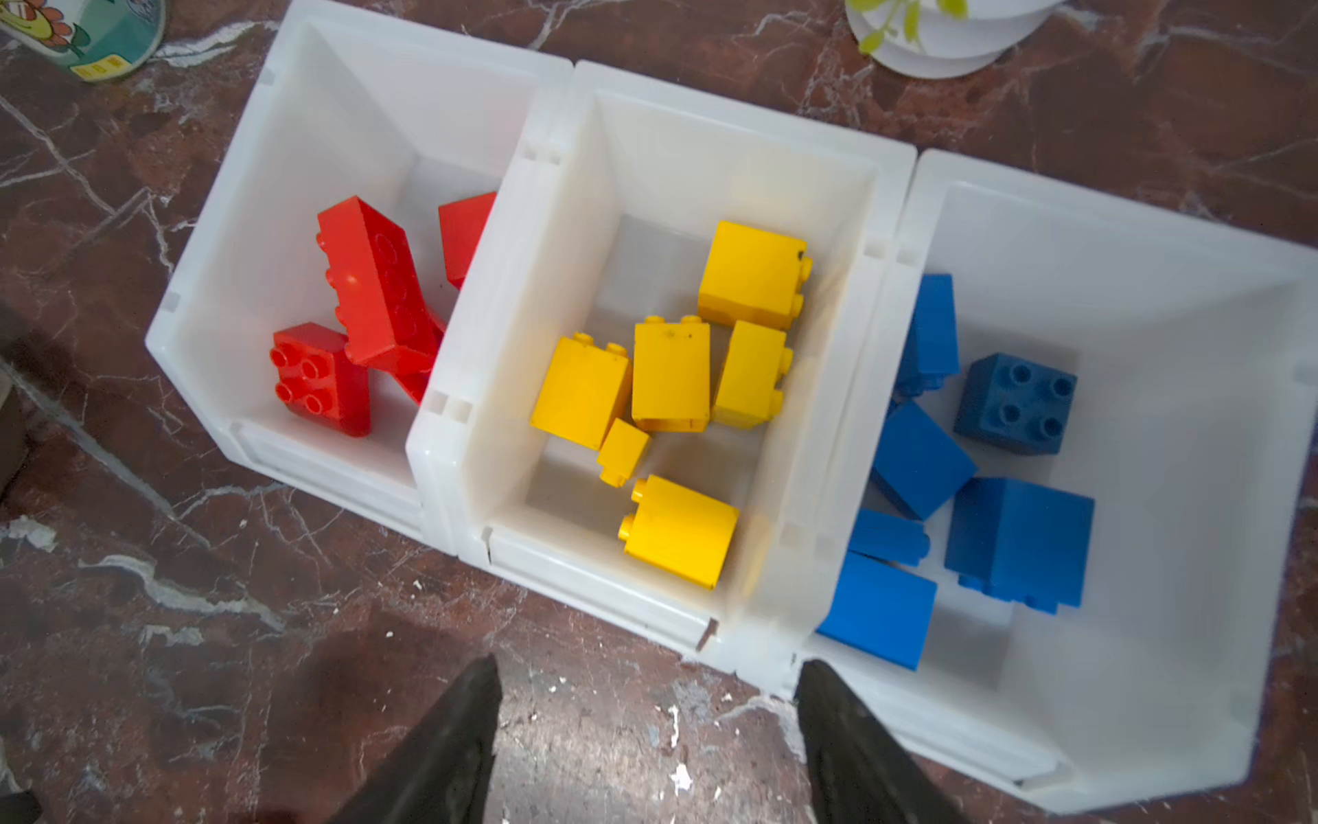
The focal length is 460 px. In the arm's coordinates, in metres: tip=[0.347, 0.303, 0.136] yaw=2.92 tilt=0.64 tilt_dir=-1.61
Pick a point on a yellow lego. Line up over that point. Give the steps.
Yellow lego: pixel (679, 527)
Going straight down, the gripper lands at: (666, 595)
Gap right in the image: about 0.005 m
Gap up in the image: about 0.023 m
Image right, in the arm's axes = (cos(yaw), sin(yaw)) = (cos(2.92), sin(2.92)) = (-0.976, 0.220)
Image up, in the arm's axes = (-sin(yaw), cos(yaw)) = (-0.220, -0.976)
Move = gap right * image right + gap up * image up = 0.005 * (-0.976, 0.220) + 0.023 * (-0.220, -0.976) = (-0.010, -0.021) m
Goal = tip + move = (0.347, 0.303) + (-0.010, -0.021) = (0.337, 0.282) m
Distance to move = sqrt((-0.010)^2 + (-0.021)^2) = 0.023 m
Already lined up (within 0.02 m)? 0.023 >= 0.02, so no
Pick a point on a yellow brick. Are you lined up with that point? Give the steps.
Yellow brick: pixel (587, 382)
Going straight down, the gripper lands at: (666, 595)
Gap right in the image: about -0.033 m
Gap up in the image: about 0.079 m
Image right, in the arm's axes = (cos(yaw), sin(yaw)) = (cos(2.92), sin(2.92)) = (-0.976, 0.220)
Image up, in the arm's axes = (-sin(yaw), cos(yaw)) = (-0.220, -0.976)
Move = gap right * image right + gap up * image up = -0.033 * (-0.976, 0.220) + 0.079 * (-0.220, -0.976) = (0.015, -0.084) m
Goal = tip + move = (0.347, 0.303) + (0.015, -0.084) = (0.362, 0.219) m
Distance to move = sqrt(0.015^2 + (-0.084)^2) = 0.085 m
Lined up (within 0.02 m)? 0.085 >= 0.02, so no
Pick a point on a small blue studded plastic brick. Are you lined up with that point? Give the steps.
Small blue studded plastic brick: pixel (1018, 393)
Going straight down, the gripper lands at: (666, 595)
Gap right in the image: about 0.145 m
Gap up in the image: about 0.074 m
Image right, in the arm's axes = (cos(yaw), sin(yaw)) = (cos(2.92), sin(2.92)) = (-0.976, 0.220)
Image up, in the arm's axes = (-sin(yaw), cos(yaw)) = (-0.220, -0.976)
Move = gap right * image right + gap up * image up = 0.145 * (-0.976, 0.220) + 0.074 * (-0.220, -0.976) = (-0.158, -0.040) m
Goal = tip + move = (0.347, 0.303) + (-0.158, -0.040) = (0.189, 0.263) m
Distance to move = sqrt((-0.158)^2 + (-0.040)^2) = 0.163 m
Lined up (within 0.02 m)? 0.163 >= 0.02, so no
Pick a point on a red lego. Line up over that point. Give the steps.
Red lego: pixel (322, 387)
Going straight down, the gripper lands at: (666, 595)
Gap right in the image: about -0.157 m
Gap up in the image: about 0.081 m
Image right, in the arm's axes = (cos(yaw), sin(yaw)) = (cos(2.92), sin(2.92)) = (-0.976, 0.220)
Image up, in the arm's axes = (-sin(yaw), cos(yaw)) = (-0.220, -0.976)
Move = gap right * image right + gap up * image up = -0.157 * (-0.976, 0.220) + 0.081 * (-0.220, -0.976) = (0.135, -0.114) m
Goal = tip + move = (0.347, 0.303) + (0.135, -0.114) = (0.482, 0.189) m
Distance to move = sqrt(0.135^2 + (-0.114)^2) = 0.177 m
Already lined up (within 0.02 m)? 0.177 >= 0.02, so no
